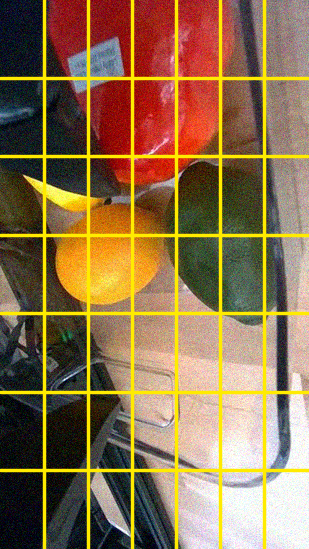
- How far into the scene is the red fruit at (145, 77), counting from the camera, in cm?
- The red fruit at (145, 77) sits 8.7 centimetres from the camera.
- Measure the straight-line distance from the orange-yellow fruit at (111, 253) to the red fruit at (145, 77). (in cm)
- Straight-line distance, the orange-yellow fruit at (111, 253) to the red fruit at (145, 77): 8.4 centimetres.
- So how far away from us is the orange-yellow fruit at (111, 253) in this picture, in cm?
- From where the picture was taken, the orange-yellow fruit at (111, 253) is about 15.2 centimetres away.
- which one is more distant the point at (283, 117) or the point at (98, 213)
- Of the point at (283, 117) and the point at (98, 213), the more remote from the camera is the point at (98, 213).
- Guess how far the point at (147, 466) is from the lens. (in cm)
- The z-distance from the camera to the point at (147, 466) is 34.5 centimetres.
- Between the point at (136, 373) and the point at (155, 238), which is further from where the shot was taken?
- Given the point at (155, 238) and the point at (136, 373), the farther one from the lens is the point at (136, 373).
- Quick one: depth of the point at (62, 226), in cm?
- The depth of the point at (62, 226) is 23.6 centimetres.
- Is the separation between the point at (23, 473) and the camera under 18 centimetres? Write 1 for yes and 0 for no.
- 1
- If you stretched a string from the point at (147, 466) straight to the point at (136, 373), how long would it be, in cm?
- The point at (136, 373) lies at a distance from the point at (147, 466) of about 16.0 centimetres.
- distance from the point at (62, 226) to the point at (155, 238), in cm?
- The distance of the point at (62, 226) from the point at (155, 238) is about 11.2 centimetres.
